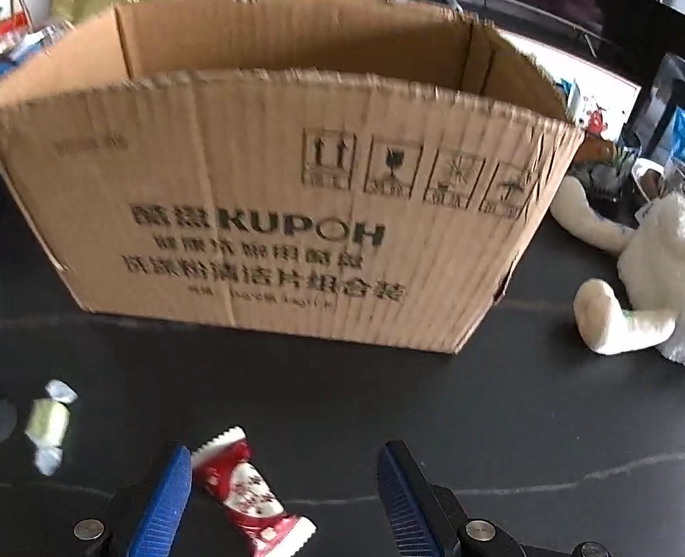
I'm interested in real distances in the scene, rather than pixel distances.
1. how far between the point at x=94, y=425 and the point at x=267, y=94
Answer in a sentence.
I'd say 0.182 metres.
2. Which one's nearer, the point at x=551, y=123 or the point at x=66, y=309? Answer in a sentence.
The point at x=551, y=123 is closest.
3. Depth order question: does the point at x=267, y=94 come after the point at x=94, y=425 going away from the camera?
no
